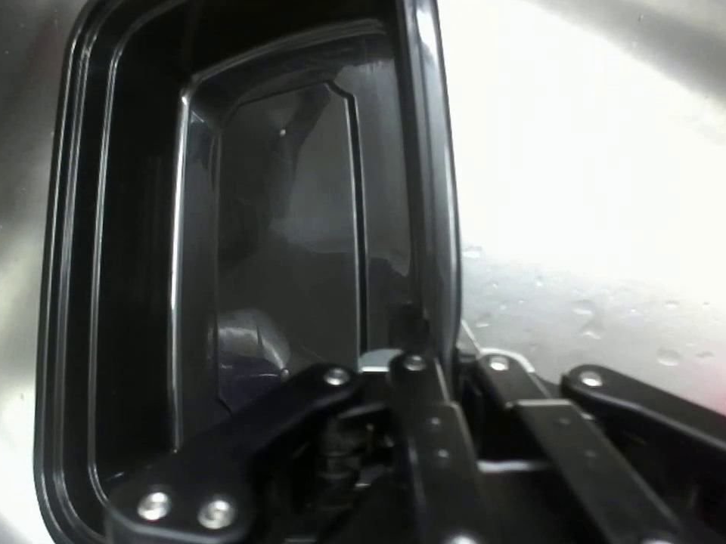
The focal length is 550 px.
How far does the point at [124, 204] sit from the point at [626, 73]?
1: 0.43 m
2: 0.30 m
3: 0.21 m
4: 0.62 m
3

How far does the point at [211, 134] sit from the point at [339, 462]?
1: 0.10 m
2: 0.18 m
2

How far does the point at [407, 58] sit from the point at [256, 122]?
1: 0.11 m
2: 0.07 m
1

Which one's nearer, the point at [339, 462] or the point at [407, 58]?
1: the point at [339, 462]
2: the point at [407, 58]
1

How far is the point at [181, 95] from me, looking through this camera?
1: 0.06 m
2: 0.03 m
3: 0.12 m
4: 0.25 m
4

